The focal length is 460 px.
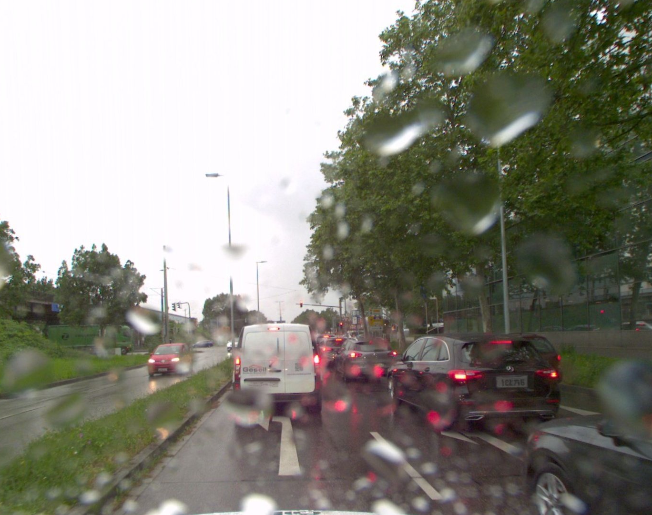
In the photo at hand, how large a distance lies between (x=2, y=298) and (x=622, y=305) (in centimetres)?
3236

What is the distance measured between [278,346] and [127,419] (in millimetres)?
3071

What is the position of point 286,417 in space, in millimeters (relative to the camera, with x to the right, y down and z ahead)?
(-760, 2951, 8281)

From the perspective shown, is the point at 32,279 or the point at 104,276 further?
the point at 104,276

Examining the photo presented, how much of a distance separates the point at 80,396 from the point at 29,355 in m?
19.1

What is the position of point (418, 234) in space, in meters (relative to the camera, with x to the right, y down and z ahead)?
(4.62, -1.05, 25.10)

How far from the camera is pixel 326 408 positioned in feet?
27.7

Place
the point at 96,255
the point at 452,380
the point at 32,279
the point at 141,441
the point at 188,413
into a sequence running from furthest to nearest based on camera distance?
1. the point at 96,255
2. the point at 32,279
3. the point at 188,413
4. the point at 452,380
5. the point at 141,441

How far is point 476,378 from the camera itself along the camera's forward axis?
6913 mm

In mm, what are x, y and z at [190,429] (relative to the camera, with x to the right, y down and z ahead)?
(-2226, 2767, 7047)

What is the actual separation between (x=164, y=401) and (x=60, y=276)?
30047 millimetres

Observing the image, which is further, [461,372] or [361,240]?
[361,240]

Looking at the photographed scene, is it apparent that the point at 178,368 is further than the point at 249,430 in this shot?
Yes

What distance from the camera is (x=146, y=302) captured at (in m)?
34.0

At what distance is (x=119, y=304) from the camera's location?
32705 millimetres

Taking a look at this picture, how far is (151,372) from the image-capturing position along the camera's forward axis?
23.3 meters

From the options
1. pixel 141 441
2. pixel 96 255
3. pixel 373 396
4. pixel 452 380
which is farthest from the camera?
pixel 96 255

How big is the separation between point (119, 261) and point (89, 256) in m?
2.37

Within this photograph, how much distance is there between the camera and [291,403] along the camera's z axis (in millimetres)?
8401

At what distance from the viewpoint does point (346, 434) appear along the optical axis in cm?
832

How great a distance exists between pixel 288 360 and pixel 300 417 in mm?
1074

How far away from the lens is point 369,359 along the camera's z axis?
47.6 ft

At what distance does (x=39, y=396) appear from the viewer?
1686 centimetres
